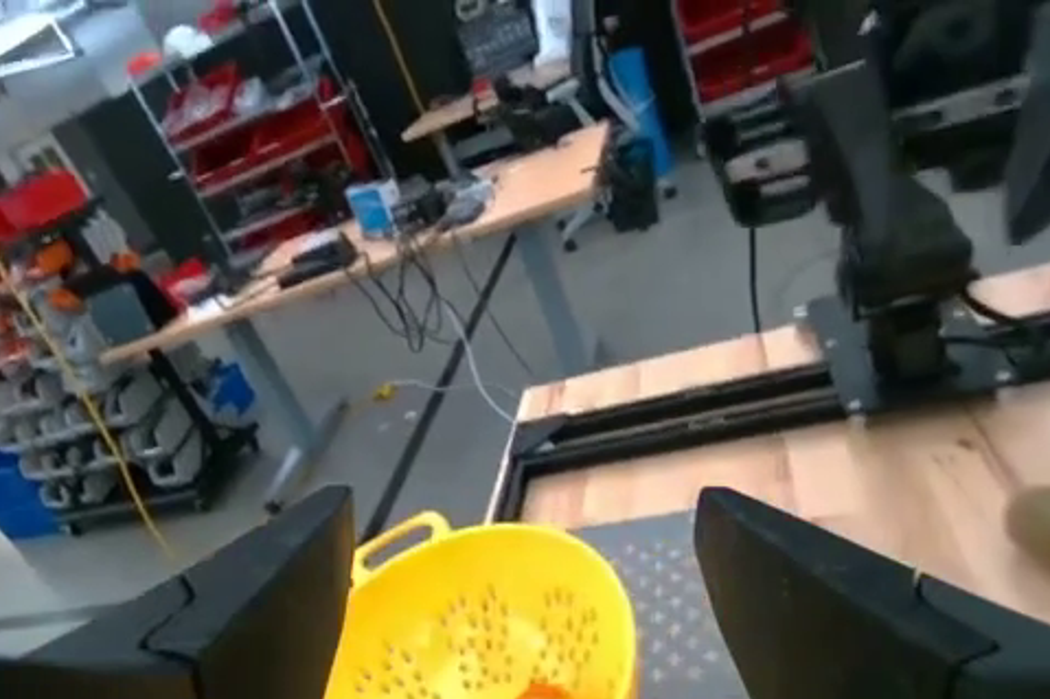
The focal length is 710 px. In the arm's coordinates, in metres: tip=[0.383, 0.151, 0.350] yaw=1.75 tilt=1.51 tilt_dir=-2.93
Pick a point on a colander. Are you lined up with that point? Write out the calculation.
Colander: at (492, 610)
Going straight down, the gripper lands: below the image
Error right in the image ~ -0.064 m
Error up in the image ~ 0.171 m
Image right, in the arm's axes = (cos(yaw), sin(yaw)) = (cos(1.75), sin(1.75)) = (-0.178, 0.984)
Image up, in the arm's axes = (-sin(yaw), cos(yaw)) = (-0.984, -0.178)
Move = error right * image right + error up * image up = -0.064 * (-0.178, 0.984) + 0.171 * (-0.984, -0.178) = (-0.157, -0.093) m
Target = tip + move = (0.383, 0.151) + (-0.157, -0.093) = (0.226, 0.058) m
Length of the move = sqrt((-0.157)**2 + (-0.093)**2) = 0.182 m
Lined up (within 0.02 m)? 0.182 >= 0.02, so no
